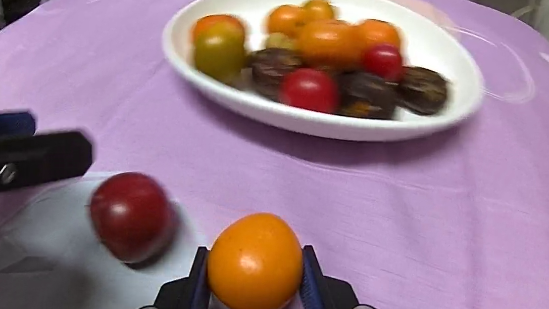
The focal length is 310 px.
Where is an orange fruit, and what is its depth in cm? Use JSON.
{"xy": [255, 264], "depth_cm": 9.7}
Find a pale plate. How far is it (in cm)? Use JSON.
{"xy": [9, 302], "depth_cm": 11.2}
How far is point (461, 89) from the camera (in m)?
0.19
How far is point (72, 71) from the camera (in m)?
0.24
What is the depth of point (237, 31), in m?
0.17
